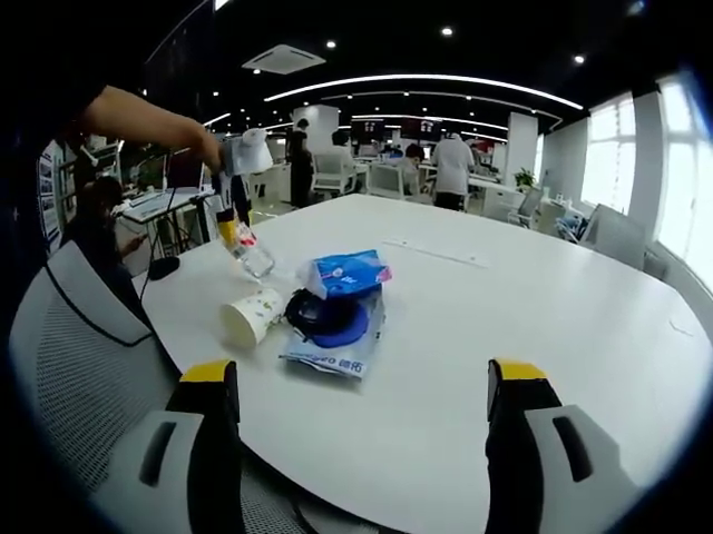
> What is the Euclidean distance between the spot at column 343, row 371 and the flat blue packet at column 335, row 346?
Estimated: 2.0 inches.
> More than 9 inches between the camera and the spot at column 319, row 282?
yep
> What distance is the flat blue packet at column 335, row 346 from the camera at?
Depth: 11.8 inches.
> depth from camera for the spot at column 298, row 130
About 128.6 inches.
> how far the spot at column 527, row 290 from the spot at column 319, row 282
That's roughly 18.2 inches.
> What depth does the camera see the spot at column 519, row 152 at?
About 164.2 inches from the camera.
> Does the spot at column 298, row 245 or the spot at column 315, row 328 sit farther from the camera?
Probably the spot at column 298, row 245.
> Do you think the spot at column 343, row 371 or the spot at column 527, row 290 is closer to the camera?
The spot at column 343, row 371.
